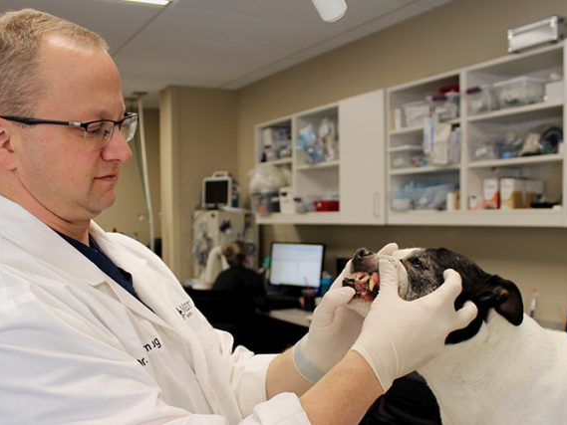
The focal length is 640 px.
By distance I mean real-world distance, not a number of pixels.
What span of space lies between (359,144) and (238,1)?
987 mm

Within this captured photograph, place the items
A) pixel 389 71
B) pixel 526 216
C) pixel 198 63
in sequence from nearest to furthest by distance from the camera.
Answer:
1. pixel 526 216
2. pixel 389 71
3. pixel 198 63

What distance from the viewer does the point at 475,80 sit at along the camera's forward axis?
2859 mm

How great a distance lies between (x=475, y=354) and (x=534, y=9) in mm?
2201

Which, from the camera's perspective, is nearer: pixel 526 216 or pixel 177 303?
pixel 177 303

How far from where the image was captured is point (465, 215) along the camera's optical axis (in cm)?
289

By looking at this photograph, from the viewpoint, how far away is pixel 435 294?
110 cm

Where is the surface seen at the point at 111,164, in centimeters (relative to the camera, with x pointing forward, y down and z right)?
(116, -9, -31)

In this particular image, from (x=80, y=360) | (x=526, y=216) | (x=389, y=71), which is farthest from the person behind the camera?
(x=389, y=71)

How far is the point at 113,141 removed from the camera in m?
1.14

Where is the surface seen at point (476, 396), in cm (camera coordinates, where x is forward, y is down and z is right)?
(116, 34, 35)

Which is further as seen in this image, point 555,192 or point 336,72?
point 336,72

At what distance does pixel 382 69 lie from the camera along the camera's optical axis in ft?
12.6

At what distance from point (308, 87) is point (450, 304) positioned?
12.0 feet

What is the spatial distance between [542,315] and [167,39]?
8.57 ft

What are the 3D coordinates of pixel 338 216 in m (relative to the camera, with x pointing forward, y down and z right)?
(3.76, 0.02, 0.32)

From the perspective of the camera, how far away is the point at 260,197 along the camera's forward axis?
4.58m

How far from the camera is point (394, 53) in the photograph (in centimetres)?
374

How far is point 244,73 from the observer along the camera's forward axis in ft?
16.2

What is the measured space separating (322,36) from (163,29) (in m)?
0.95

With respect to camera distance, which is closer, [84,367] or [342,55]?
[84,367]

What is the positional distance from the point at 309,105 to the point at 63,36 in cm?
358

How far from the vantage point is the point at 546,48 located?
247 centimetres
